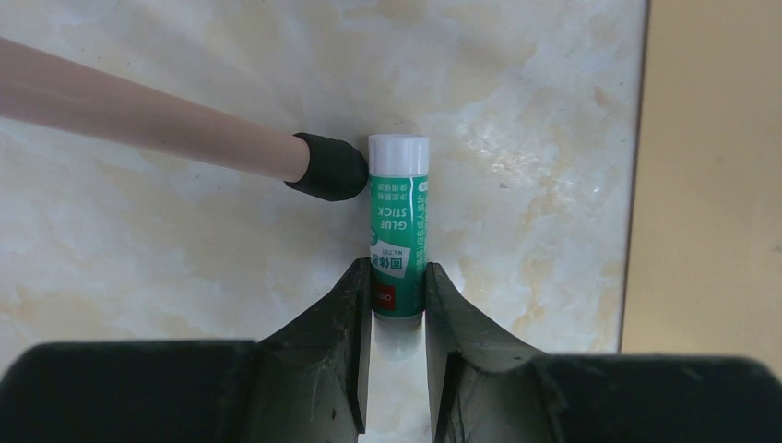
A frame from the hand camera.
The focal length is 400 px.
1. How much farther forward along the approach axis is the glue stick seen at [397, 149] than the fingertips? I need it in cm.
1.5 cm.
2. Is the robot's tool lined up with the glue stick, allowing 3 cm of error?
No.
